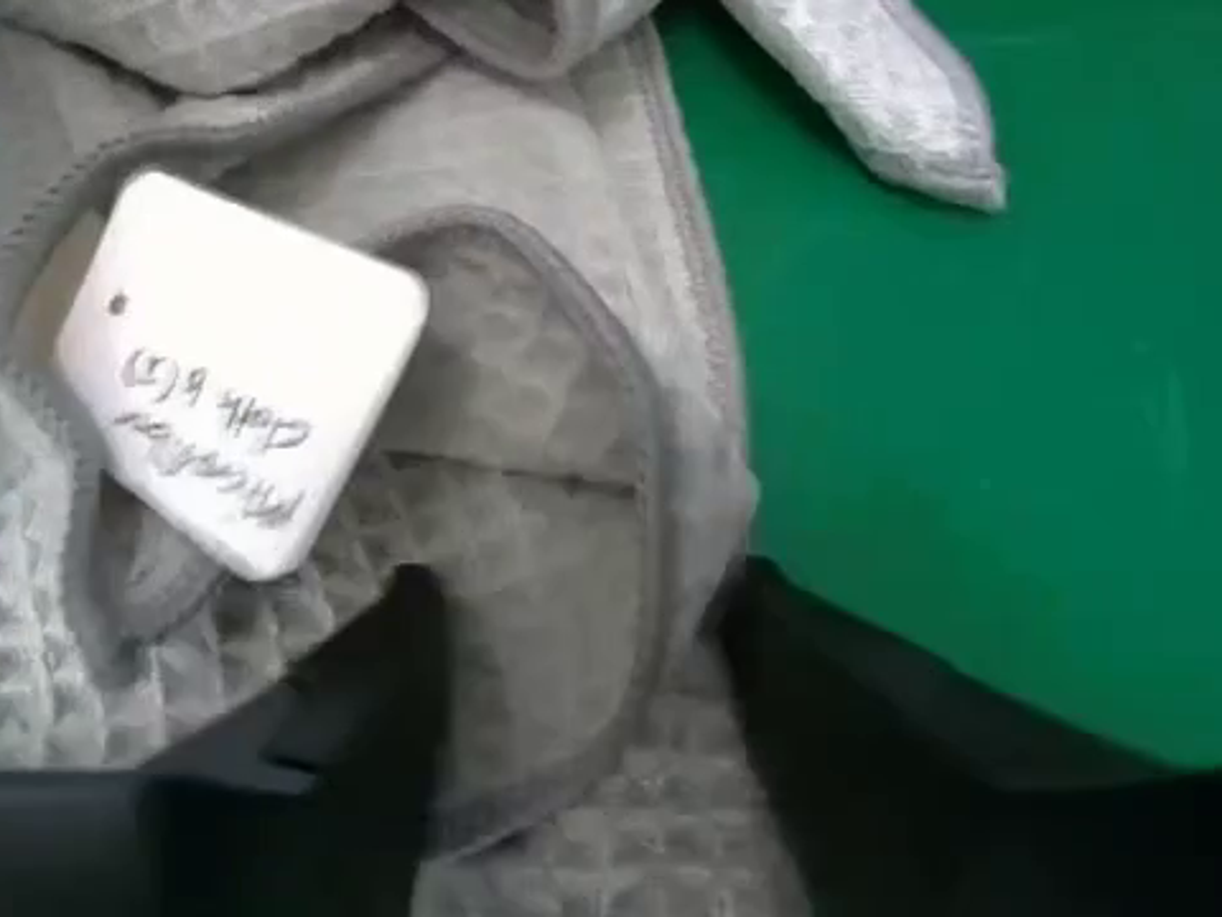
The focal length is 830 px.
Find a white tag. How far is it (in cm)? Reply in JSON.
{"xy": [235, 370], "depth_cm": 10.6}
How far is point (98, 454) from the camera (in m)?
0.110
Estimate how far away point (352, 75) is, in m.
0.128
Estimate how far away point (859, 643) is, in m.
0.081
